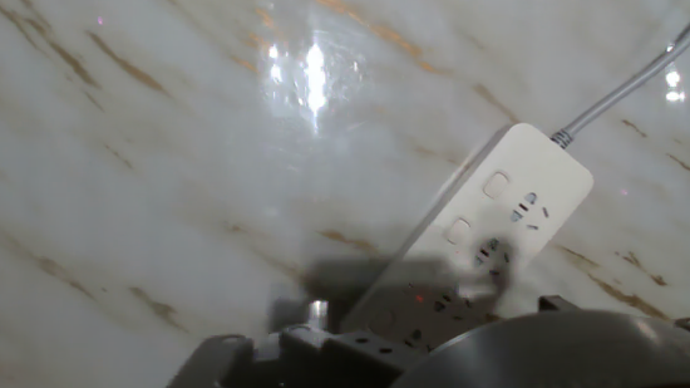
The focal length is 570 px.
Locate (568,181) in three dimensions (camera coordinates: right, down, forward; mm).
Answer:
(158, -9, 405)

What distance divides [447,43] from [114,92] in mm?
249

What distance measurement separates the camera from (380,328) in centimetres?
40.5

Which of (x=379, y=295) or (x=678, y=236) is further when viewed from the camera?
(x=678, y=236)

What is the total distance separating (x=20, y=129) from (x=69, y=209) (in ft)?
0.220

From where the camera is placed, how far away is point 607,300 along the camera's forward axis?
0.444 meters

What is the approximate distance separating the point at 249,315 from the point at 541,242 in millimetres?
220

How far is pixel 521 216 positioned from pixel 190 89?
0.257 meters

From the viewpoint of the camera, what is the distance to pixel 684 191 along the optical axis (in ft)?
1.442

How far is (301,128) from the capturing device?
42.3cm

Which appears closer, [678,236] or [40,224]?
[40,224]

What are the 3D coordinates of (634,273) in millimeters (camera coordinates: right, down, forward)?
(222, 61, 443)

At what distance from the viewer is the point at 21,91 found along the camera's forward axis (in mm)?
410

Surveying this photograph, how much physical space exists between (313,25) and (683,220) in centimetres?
31.9

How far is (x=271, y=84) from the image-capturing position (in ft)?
1.378

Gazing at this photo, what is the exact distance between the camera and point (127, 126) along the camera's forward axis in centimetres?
41.6

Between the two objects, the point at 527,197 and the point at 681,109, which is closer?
the point at 527,197

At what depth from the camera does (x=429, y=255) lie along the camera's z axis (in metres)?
0.405

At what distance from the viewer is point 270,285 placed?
427mm

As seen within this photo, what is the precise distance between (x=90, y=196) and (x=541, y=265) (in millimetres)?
342

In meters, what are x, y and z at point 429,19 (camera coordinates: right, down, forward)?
(0.063, -0.130, 0.423)
